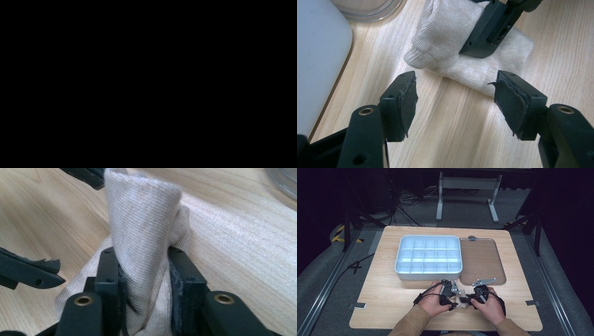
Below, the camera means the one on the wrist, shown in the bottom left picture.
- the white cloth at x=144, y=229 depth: 2.8 in
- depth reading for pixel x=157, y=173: 5.8 in
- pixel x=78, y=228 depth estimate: 5.9 in
